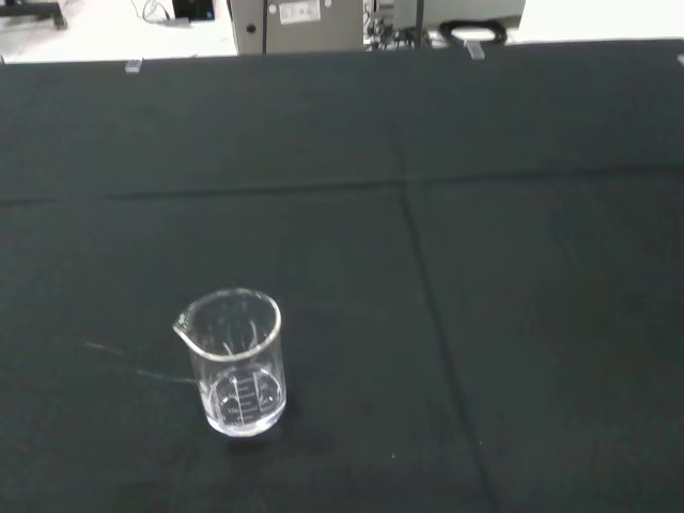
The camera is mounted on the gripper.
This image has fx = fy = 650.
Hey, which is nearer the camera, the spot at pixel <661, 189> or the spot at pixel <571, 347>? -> The spot at pixel <571, 347> is nearer.
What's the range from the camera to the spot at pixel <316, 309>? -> Roughly 591 mm from the viewpoint.
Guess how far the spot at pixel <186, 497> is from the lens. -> 459 mm or so.
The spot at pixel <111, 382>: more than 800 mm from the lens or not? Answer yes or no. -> no
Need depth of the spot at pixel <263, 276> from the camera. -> I'd say 622 mm.
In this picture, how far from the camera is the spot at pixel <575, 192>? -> Its depth is about 717 mm.
